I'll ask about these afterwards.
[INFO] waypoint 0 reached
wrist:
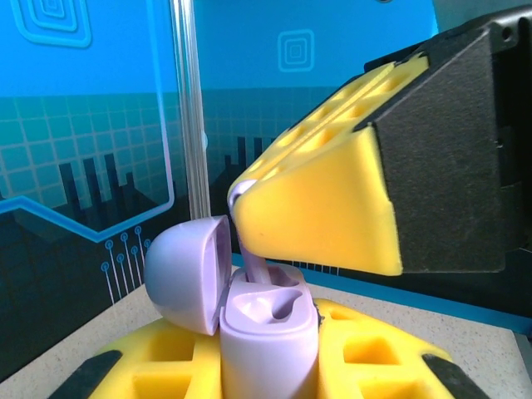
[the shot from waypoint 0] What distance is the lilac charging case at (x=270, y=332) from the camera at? 2.2 in
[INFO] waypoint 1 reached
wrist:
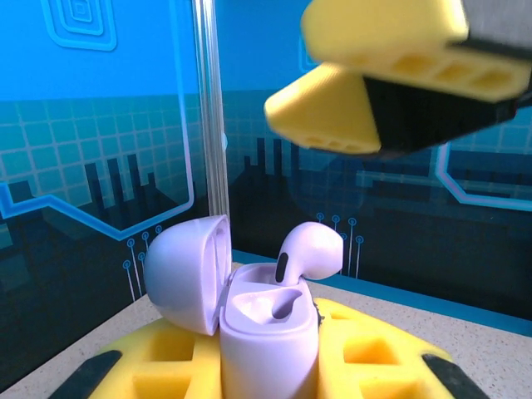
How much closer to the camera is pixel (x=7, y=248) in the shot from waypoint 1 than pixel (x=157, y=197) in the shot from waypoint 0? 10.6 in
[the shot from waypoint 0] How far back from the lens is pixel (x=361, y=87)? 3.9 in
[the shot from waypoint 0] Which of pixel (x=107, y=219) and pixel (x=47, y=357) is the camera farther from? pixel (x=107, y=219)
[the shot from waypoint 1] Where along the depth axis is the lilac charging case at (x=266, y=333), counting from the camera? 2.2 in
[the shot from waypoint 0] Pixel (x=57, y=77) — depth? 19.7 in
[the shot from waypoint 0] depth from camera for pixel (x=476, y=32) 2.7 in
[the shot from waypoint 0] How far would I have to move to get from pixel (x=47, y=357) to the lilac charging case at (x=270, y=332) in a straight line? 24.6 in
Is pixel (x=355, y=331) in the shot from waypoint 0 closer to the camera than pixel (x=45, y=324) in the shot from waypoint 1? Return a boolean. true
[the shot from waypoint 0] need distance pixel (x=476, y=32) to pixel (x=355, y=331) 2.7 in
